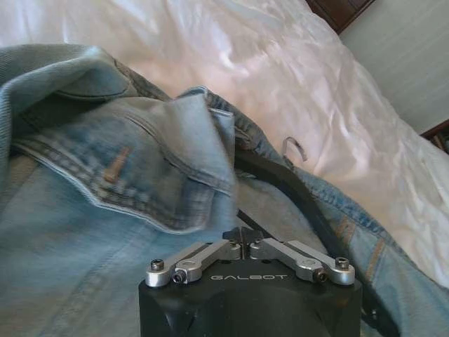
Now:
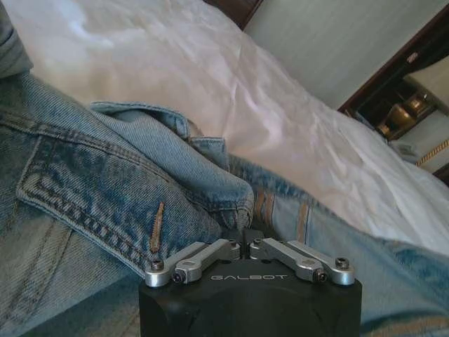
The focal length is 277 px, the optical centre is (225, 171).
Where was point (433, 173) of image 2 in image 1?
out of view
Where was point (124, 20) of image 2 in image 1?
[254, 46]
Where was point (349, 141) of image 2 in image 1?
[432, 176]
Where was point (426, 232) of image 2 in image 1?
out of view
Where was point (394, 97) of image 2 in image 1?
out of view
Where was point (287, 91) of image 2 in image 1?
[378, 115]
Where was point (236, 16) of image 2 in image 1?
[336, 18]
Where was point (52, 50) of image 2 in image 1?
[211, 79]
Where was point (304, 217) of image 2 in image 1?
[378, 251]
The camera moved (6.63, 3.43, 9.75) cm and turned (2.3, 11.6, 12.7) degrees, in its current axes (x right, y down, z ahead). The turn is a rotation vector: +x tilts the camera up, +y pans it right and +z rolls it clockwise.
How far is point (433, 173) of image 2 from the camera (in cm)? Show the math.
In image 1: out of view, so can't triangulate
Estimated depth ≈ 191.2 cm
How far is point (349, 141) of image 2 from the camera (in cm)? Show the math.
In image 1: (432, 176)
Lens distortion: small
With the camera's turn undone = (432, 176) rotated by (-2.3, -11.6, -12.7) degrees = (353, 151)
Disparity in y = 151 − 141 = 10 px
Pixels from centre = 151 − 171 = -20 px
Depth = (focal length × move down − pixels from centre × move ahead) ÷ disparity = (277 × 3.43 − (-20) × 9.75) ÷ 10 = (950.11 − (-195)) ÷ 10 = 1145.11 ÷ 10 = 114.5 cm
